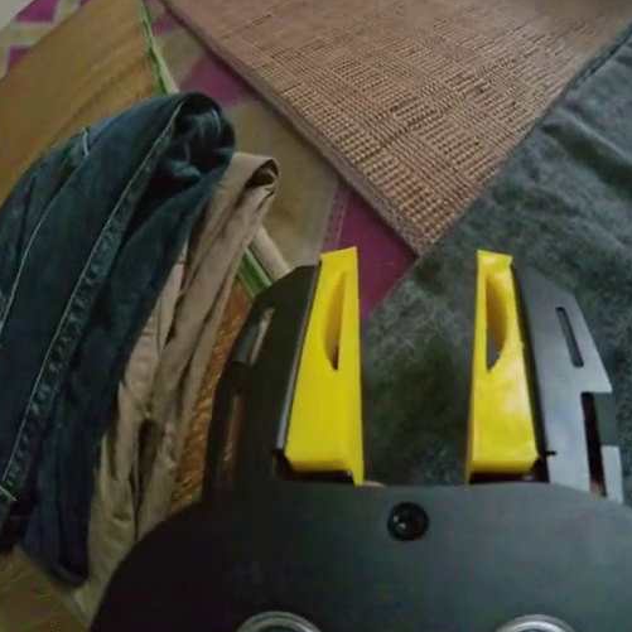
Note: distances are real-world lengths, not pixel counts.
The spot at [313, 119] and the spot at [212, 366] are 10 inches apart.
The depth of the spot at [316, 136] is 13 inches.
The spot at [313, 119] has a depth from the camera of 13 inches.
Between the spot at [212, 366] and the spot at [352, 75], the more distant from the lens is the spot at [352, 75].
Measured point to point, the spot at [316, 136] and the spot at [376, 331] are 8 inches apart.
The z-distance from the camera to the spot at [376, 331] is 10 inches.
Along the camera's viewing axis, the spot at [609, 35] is 11 inches out.
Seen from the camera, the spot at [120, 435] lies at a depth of 10 inches.
